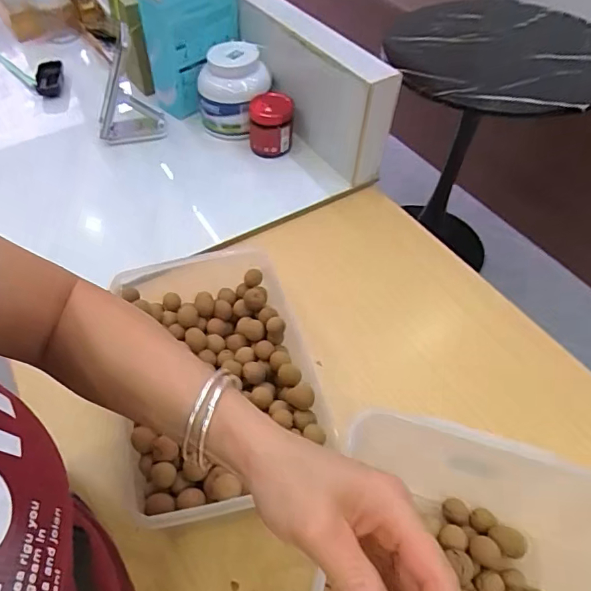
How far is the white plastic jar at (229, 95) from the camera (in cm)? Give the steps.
Edge pixels: (234, 40), (234, 139)
Physical size ≈ 16.4 cm
Size in pixels = 139 − 40 = 99 px
Focal length ≈ 470 px
Depth = focal length × physical size / size in pixels = 470 × 16.4 / 99 = 77.9 cm
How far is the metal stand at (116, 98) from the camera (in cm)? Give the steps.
Edge pixels: (122, 22), (121, 144)
Physical size ≈ 19.9 cm
Size in pixels = √((122 − 121)² + (144 − 22)²) = 122 px
Depth = focal length × physical size / size in pixels = 470 × 19.9 / 122 = 76.7 cm
